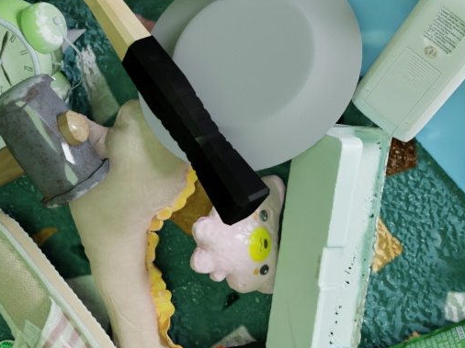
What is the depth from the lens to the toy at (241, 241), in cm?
70.1
